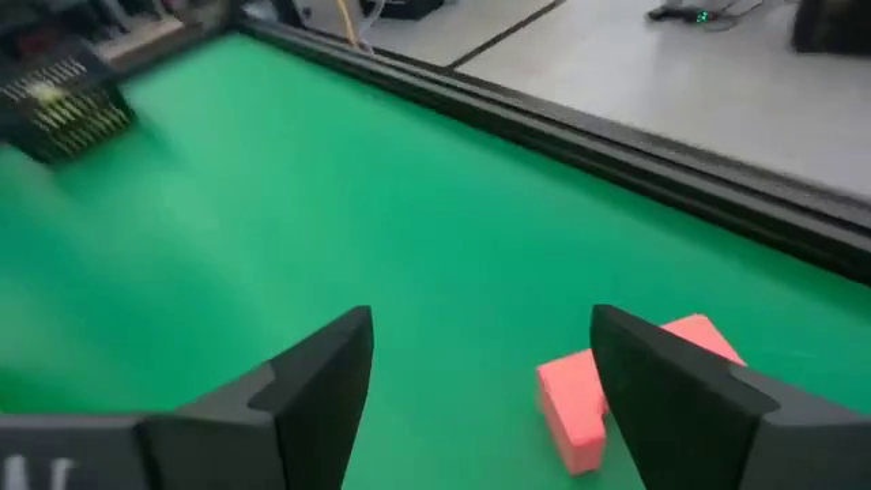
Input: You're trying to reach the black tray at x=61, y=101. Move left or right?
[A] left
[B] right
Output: A
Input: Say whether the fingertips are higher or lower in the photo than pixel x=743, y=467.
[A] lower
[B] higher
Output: B
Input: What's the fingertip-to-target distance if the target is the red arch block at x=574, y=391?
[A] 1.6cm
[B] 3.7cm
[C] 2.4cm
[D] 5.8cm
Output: D
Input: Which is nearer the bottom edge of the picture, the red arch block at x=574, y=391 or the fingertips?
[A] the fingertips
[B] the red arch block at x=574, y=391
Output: B
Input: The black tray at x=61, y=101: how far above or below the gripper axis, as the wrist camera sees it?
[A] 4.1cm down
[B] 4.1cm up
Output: B
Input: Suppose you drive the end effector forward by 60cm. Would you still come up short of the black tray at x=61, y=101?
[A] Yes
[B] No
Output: B
